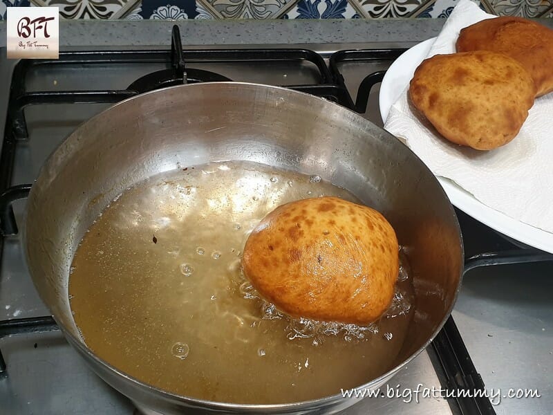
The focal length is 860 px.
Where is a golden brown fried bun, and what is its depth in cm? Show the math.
Location: (323, 261)
Edge pixels: (245, 247), (397, 272)
Apparent span = sqrt((397 - 245)**2 + (272 - 247)**2) = 154 px
Actual span ~ 10.0 cm
Depth = focal length * actual span / apparent span = 860 * 10.0 / 154 = 55.8 cm
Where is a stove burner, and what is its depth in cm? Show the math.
Location: (174, 72)
Edge pixels: (128, 86), (229, 79)
Apparent span = sqrt((229 - 128)**2 + (86 - 79)**2) = 101 px
Actual span ~ 8.6 cm
Depth = focal length * actual span / apparent span = 860 * 8.6 / 101 = 73.2 cm
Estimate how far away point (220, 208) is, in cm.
64.5
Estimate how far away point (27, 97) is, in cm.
66.1
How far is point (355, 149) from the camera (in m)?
0.664
